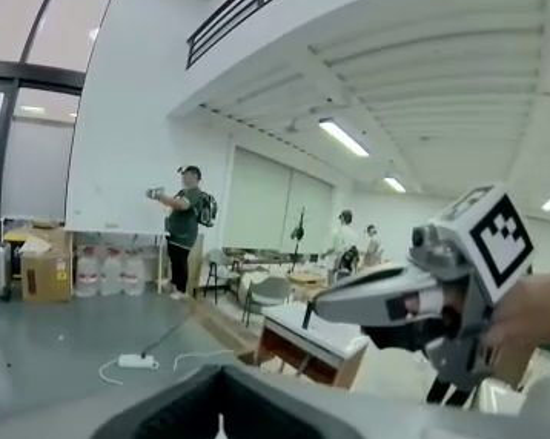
**what depth is the surface at <175, 160> at
A rough figure will do. Say it as you would aloud.**
Three hundred eleven centimetres

**Does the person at pixel <191, 229> lie beyond 200 centimetres of the camera?**
Yes

**Which sits in front relative to the camera, the surface at <143, 307> or the surface at <265, 290>?**
The surface at <143, 307>

**ok so the surface at <384, 192> and the surface at <103, 72>, which one is further away from the camera in this shot**
The surface at <384, 192>

